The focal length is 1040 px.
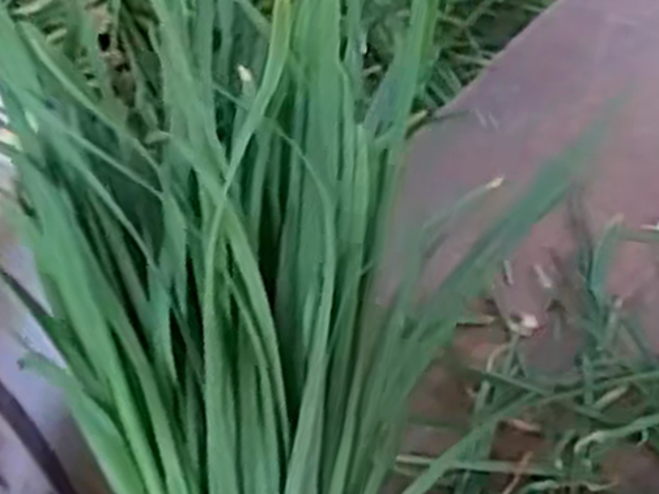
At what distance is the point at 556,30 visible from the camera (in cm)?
71.7

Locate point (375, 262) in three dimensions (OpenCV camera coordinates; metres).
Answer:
(0.018, 0.005, 0.380)

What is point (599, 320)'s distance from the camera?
579 millimetres

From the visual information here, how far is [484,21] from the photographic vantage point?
3.276ft

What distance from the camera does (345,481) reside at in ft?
1.174

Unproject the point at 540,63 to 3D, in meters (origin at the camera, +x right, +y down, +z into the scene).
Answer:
(0.145, -0.126, 0.700)

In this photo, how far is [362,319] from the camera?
1.226 feet

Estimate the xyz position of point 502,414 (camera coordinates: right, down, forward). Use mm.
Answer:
(92, 89, 548)

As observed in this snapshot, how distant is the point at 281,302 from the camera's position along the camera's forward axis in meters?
0.371

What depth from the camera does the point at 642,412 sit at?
533mm

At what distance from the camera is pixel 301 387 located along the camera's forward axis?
36.1 cm

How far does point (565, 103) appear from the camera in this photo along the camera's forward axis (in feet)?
2.228
